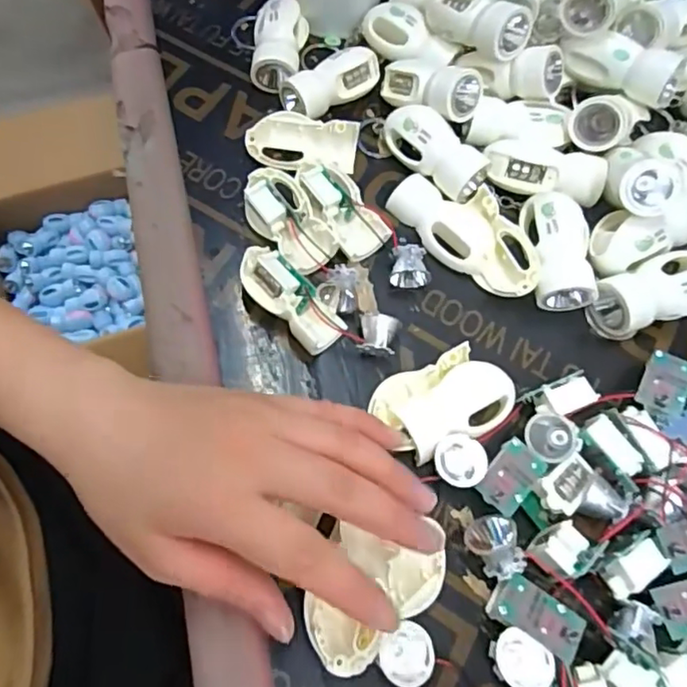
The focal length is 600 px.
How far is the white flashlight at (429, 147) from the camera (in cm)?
34.9
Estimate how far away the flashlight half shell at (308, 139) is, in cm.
36.2
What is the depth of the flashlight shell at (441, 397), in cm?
30.0
